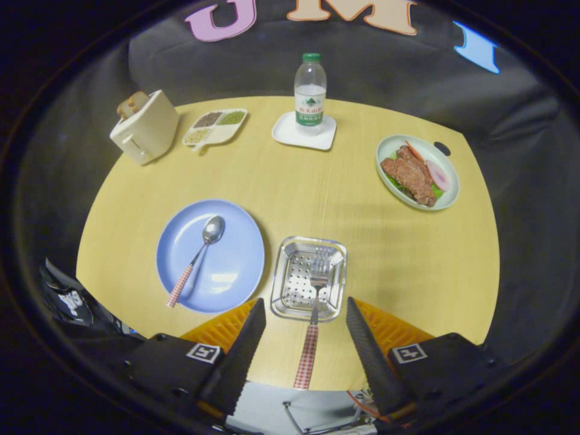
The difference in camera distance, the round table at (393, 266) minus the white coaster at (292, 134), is -127 mm.
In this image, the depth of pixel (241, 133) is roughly 418 mm.
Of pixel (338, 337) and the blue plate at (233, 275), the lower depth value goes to pixel (338, 337).
